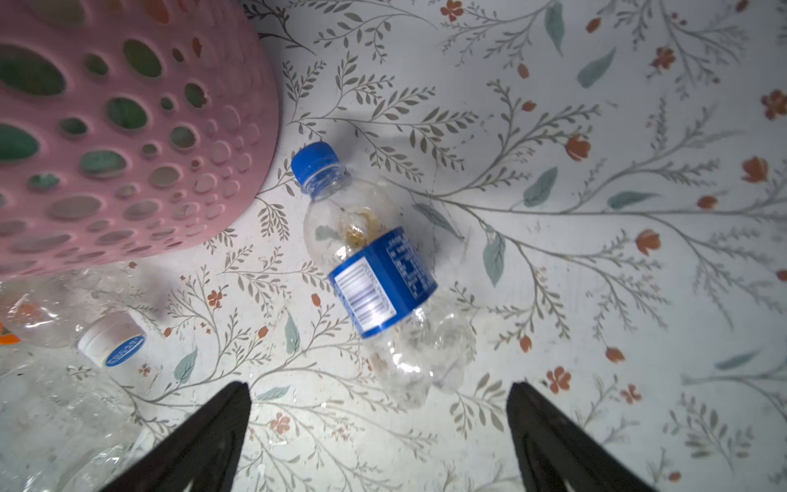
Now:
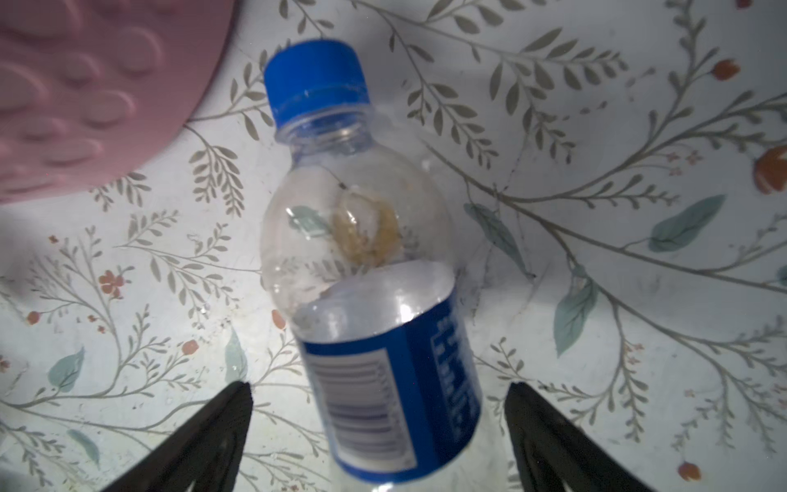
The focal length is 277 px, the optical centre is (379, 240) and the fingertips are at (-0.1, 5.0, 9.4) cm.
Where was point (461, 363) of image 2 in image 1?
[409, 262]
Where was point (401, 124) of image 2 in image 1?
[368, 170]
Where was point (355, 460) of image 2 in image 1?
[367, 325]
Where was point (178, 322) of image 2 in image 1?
[255, 316]
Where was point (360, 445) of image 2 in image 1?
[366, 313]
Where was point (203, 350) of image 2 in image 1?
[271, 332]
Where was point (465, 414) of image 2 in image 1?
[418, 286]
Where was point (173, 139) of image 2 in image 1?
[249, 205]
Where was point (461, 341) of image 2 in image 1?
[408, 252]
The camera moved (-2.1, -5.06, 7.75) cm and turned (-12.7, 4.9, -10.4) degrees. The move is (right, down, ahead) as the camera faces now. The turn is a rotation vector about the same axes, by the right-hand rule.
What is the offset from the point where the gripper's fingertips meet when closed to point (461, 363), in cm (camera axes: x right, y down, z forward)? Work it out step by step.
In image 1: (409, 262)
Lens distortion: small
Corrected for the turn = (409, 262) rotated by (12.7, -4.9, 10.4) degrees = (386, 204)
Shift in y = 204 - 363 = -159 px
Pixels from centre = 204 - 240 = -36 px
Depth = (focal length * move down - pixels from centre * move ahead) / shift = (277 * (-5.06) - (-36) * 7.75) / (-159) = (-1401.62 - (-279)) / (-159) = -1122.62 / (-159) = 7.1 cm
Right of the camera = (x - centre x) * depth / focal length = (461 - 379) * 7.1 / 277 = 2.1 cm
Down from the camera = (y - centre y) * depth / focal length = (363 - 240) * 7.1 / 277 = 3.2 cm
From the fingertips = (right, down, depth) - fingertips = (2.1, 3.2, 7.1) - (-0.1, 5.0, 9.4) = (2.2, -1.8, -2.3) cm
If I closed now, would that point be between the fingertips? no
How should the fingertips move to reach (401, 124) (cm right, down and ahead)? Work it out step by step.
In image 1: (368, 170)
Lens distortion: small
Corrected for the turn = (368, 170) rotated by (12.7, -4.9, 10.4) degrees = (362, 96)
Shift in x = 362 - 401 = -39 px
Pixels from centre = 362 - 379 = -17 px
Depth = (focal length * move right - pixels from centre * move ahead) / shift = (277 * (-2.1) - (-17) * 7.75) / (-39) = (-581.7 - (-131.75)) / (-39) = -449.95 / (-39) = 11.5 cm
Right of the camera: about 0.9 cm
Down from the camera: about -4.5 cm
From the fingertips = (right, down, depth) - fingertips = (0.9, -4.5, 11.5) - (-0.1, 5.0, 9.4) = (1.0, -9.5, 2.1) cm
If I closed now, would that point be between the fingertips? no
